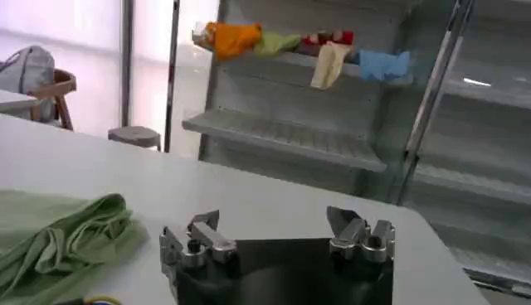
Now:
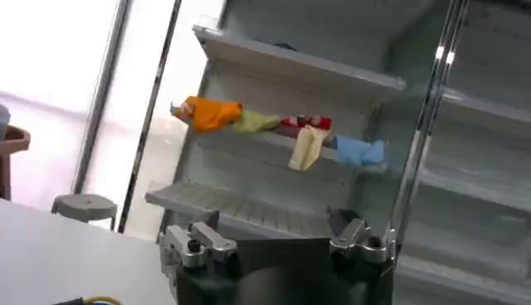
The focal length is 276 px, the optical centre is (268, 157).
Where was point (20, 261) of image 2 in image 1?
[100, 174]
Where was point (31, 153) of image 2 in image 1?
[79, 91]
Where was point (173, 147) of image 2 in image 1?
[201, 75]
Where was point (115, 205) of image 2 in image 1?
[158, 135]
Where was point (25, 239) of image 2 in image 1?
[98, 160]
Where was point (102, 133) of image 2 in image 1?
[134, 67]
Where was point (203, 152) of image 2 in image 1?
[229, 78]
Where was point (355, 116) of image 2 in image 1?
[383, 25]
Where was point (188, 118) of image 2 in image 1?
[210, 45]
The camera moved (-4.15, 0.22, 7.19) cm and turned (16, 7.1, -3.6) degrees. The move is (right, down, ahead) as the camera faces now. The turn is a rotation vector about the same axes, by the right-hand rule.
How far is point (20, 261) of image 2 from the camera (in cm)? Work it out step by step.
Same point in image 1: (100, 174)
Lens distortion: small
With the camera's turn undone = (100, 174) rotated by (-16, -7.1, 3.6) degrees = (34, 247)
Disparity in x = 34 − 20 = 14 px
Pixels from centre = 34 − 268 = -234 px
Depth = (focal length × move right − pixels from centre × move ahead) ÷ disparity = (276 × (-4.15) − (-234) × 7.19) ÷ 14 = (-1145.4 − (-1682.46)) ÷ 14 = 537.06 ÷ 14 = 38.4 cm
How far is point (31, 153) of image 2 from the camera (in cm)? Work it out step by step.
Same point in image 1: (79, 91)
Lens distortion: small
With the camera's turn undone = (79, 91) rotated by (-16, -7.1, 3.6) degrees = (34, 153)
Disparity in x = 34 − 31 = 3 px, too small to triangulate
Depth by eye ≈ 177.2 cm
